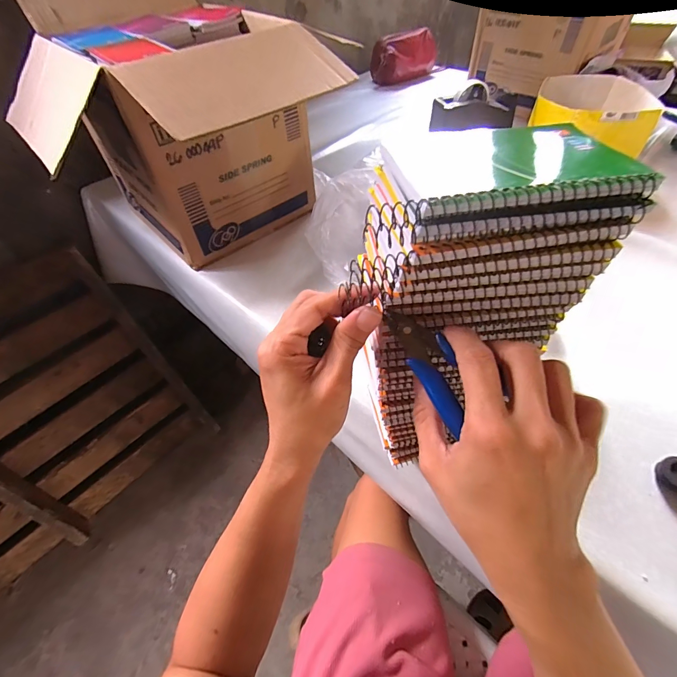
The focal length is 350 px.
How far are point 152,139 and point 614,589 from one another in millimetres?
702

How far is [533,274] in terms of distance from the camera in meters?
0.209

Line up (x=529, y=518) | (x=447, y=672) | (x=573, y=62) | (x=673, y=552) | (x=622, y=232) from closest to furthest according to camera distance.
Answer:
(x=529, y=518), (x=622, y=232), (x=673, y=552), (x=447, y=672), (x=573, y=62)

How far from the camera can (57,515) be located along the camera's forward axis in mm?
1005

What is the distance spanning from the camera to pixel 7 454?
916 mm

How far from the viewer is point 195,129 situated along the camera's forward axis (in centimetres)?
38.3

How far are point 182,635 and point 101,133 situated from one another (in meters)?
0.727

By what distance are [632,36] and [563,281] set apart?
2237mm

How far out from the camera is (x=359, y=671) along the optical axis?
1.239 feet

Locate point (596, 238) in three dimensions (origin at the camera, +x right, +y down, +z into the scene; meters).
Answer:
(0.144, -0.056, 0.196)

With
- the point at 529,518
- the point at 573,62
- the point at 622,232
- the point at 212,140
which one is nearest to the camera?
the point at 529,518

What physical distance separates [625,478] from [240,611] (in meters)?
0.398

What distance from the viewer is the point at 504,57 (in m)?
0.899

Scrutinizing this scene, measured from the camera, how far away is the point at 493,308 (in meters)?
0.228

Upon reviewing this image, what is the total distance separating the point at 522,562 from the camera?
16.9 centimetres

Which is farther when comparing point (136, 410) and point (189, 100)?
point (136, 410)

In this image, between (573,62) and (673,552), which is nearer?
(673,552)

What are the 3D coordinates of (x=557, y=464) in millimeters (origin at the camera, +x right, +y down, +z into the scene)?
(106, 61, 169)

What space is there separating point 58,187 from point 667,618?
1.233m

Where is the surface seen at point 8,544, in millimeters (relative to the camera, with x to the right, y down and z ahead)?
(-916, 572, 975)

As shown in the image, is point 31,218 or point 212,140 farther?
point 31,218

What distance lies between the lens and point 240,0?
936mm

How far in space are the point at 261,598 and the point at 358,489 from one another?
346 millimetres
